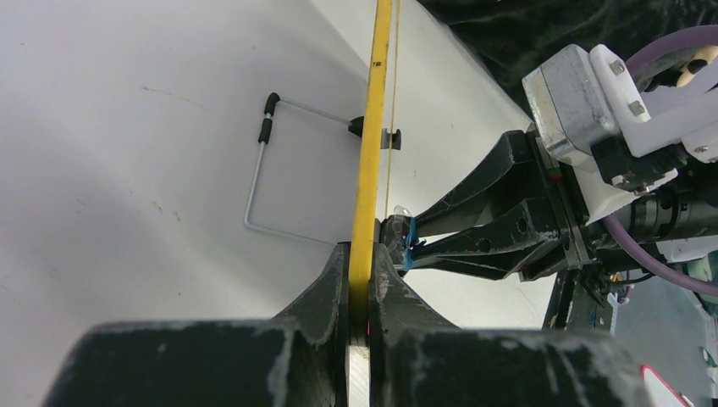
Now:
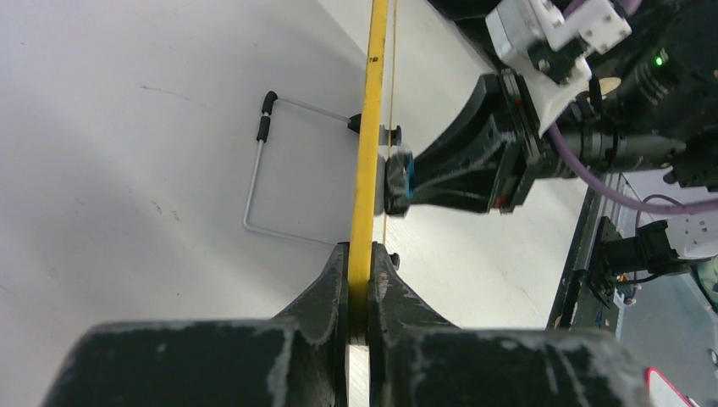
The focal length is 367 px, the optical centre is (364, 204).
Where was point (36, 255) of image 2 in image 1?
[37, 256]
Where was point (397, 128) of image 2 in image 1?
[397, 131]
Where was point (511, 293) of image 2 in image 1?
[508, 293]
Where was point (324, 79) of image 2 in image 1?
[322, 81]
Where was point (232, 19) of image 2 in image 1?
[231, 21]
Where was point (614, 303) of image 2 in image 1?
[608, 302]
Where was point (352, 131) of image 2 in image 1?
[353, 133]
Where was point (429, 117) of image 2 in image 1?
[426, 119]
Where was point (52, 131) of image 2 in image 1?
[53, 132]
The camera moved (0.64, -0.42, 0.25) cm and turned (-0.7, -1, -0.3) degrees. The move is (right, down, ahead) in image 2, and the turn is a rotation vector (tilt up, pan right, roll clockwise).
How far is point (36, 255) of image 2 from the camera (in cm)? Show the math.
In image 1: (37, 256)
Lens distortion: small
Without the rotation = (37, 256) rotated by (0.7, 1, 0.3) degrees = (49, 249)
Disparity in x = 49 − 36 = 13 px
Pixels from centre = 49 − 364 = -315 px
Depth = (focal length × move right − pixels from centre × move ahead) / disparity = (367 × 0.64 − (-315) × 0.25) / 13 = (234.88 − (-78.75)) / 13 = 313.63 / 13 = 24.1 cm
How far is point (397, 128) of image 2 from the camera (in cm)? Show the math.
In image 1: (397, 131)
Lens distortion: small
Without the rotation = (397, 131) rotated by (0.7, 1, 0.3) degrees = (404, 126)
Disparity in x = 404 − 397 = 7 px, too small to triangulate
Depth by eye ≈ 48.0 cm
